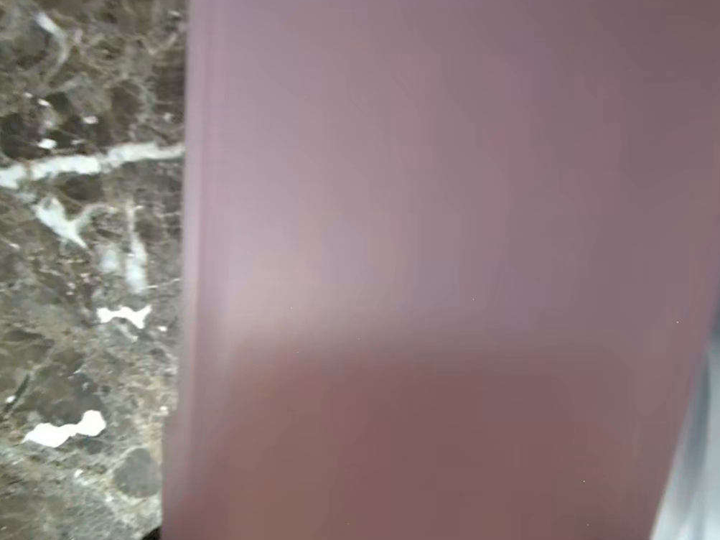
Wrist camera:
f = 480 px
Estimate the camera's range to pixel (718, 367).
roughly 0.129 meters
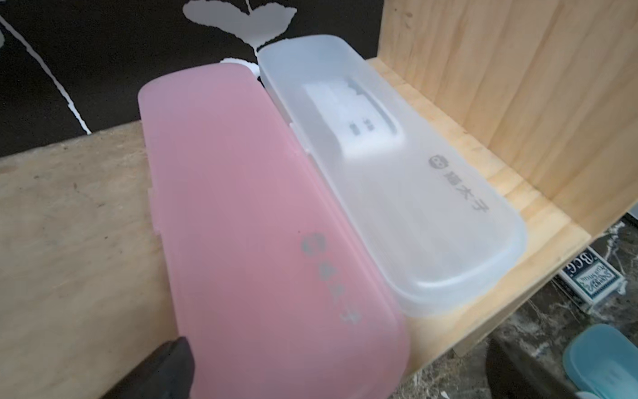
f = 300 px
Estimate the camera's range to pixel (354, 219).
roughly 0.135 meters
